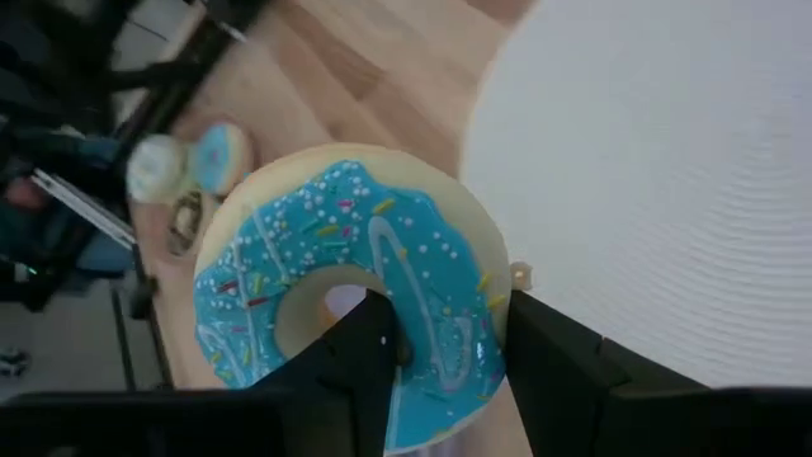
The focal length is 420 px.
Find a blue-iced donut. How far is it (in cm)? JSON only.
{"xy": [348, 215], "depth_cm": 8.3}
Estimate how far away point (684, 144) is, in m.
0.242
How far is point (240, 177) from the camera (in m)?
0.441
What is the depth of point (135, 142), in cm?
62.7
